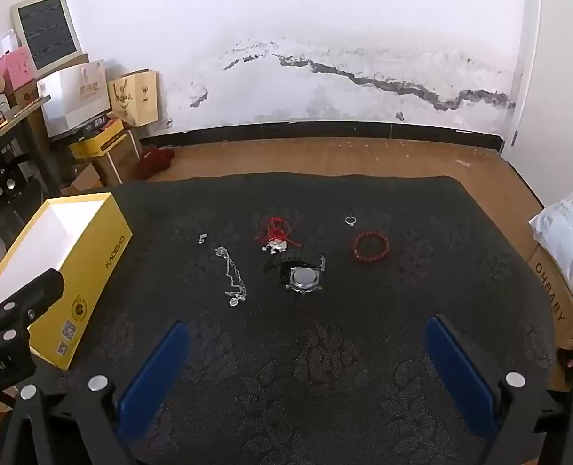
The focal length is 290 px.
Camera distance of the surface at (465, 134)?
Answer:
152.9 cm
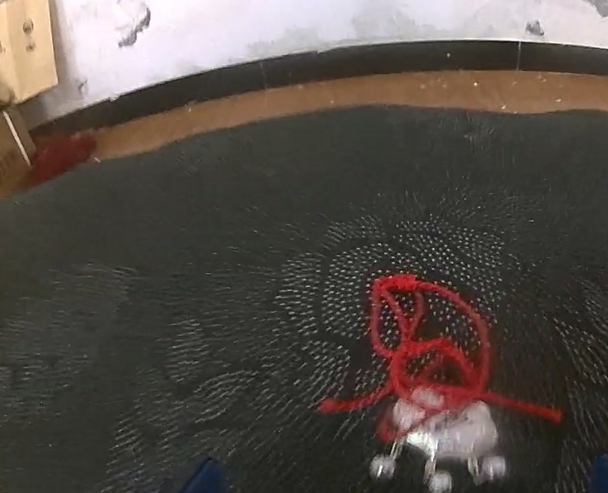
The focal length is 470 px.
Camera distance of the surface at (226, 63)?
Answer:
138.8 cm
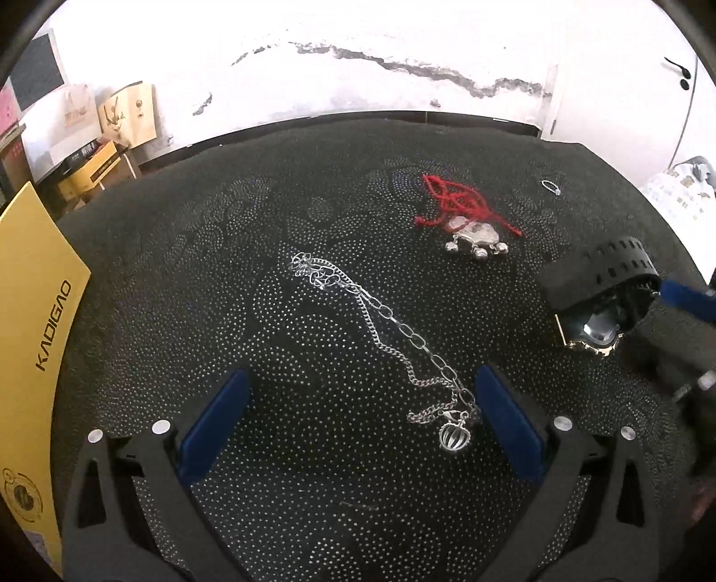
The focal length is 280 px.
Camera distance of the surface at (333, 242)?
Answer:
16.0 cm
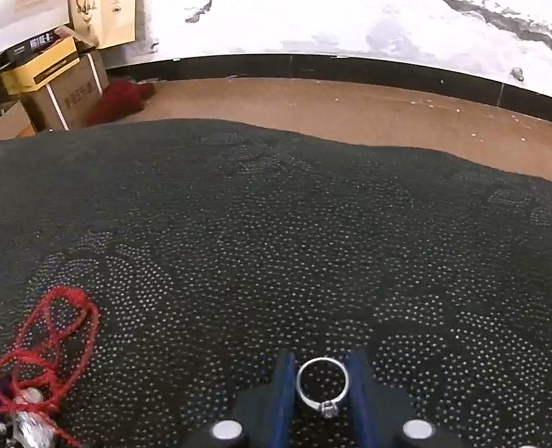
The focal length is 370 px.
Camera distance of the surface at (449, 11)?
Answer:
98.9 cm
